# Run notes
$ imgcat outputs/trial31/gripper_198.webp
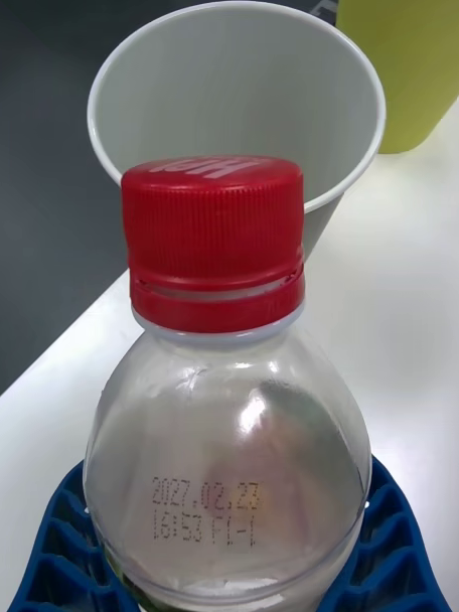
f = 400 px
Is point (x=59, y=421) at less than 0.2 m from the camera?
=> no
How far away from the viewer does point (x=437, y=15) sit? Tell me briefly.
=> Looks like 0.362 m.
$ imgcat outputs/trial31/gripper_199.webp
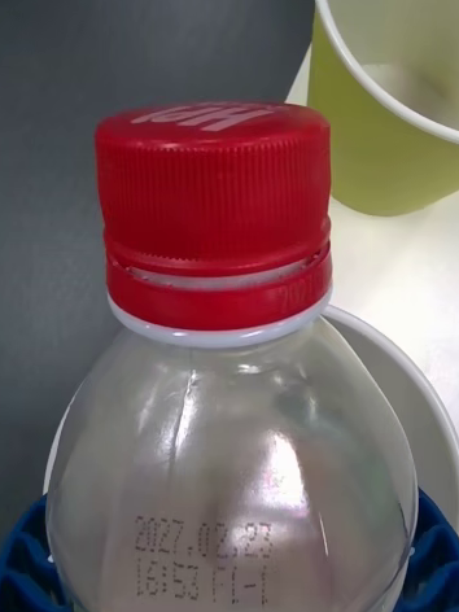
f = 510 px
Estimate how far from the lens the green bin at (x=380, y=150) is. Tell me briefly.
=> 0.326 m from the camera.
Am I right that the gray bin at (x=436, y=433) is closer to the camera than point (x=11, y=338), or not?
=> yes
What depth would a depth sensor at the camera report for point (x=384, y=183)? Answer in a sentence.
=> I'd say 0.384 m.
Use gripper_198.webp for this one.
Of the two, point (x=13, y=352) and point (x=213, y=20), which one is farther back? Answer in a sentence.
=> It's point (x=13, y=352).
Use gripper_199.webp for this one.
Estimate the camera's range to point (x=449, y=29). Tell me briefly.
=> Close to 0.416 m.
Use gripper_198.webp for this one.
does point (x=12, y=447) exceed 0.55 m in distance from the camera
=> no
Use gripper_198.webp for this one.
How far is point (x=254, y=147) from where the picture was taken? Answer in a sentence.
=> I'd say 0.439 m.
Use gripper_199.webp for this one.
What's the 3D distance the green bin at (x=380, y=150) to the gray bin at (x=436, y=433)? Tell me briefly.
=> Best guess: 0.179 m.
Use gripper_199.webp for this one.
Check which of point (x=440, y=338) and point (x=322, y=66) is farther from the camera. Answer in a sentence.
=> Point (x=440, y=338) is more distant.
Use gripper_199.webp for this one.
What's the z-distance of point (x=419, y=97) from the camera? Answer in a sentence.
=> I'd estimate 0.482 m.
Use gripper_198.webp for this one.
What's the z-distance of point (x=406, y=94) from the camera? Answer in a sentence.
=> It's about 0.451 m away.
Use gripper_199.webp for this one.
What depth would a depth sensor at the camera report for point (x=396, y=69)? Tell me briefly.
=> About 0.482 m.
